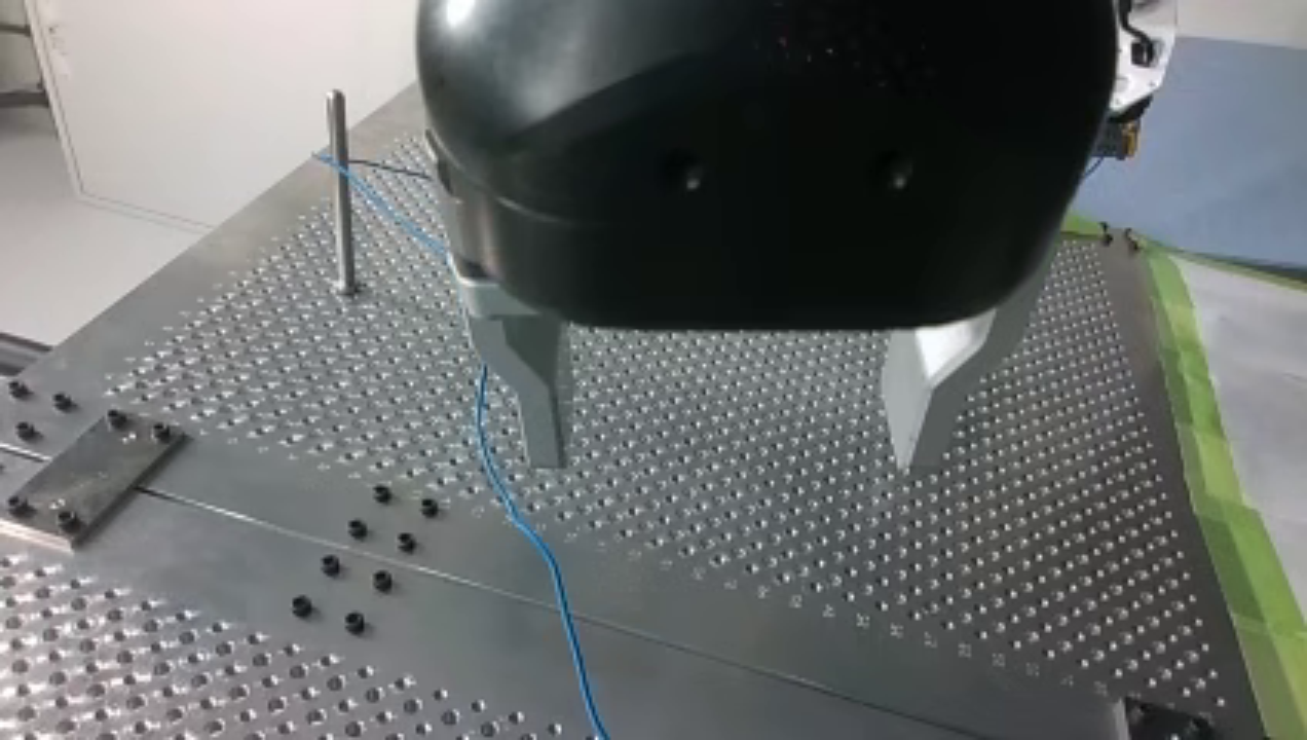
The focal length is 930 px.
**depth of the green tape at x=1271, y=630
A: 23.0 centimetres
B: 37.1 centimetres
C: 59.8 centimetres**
C

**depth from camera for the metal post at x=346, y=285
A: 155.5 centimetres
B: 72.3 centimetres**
B

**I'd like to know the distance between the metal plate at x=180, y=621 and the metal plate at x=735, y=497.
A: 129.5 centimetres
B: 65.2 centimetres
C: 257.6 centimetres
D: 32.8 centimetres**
D

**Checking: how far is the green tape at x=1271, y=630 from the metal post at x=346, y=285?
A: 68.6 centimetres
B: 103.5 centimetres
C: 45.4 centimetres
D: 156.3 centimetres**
A

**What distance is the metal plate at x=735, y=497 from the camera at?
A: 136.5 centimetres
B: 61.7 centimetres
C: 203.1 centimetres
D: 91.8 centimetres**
B

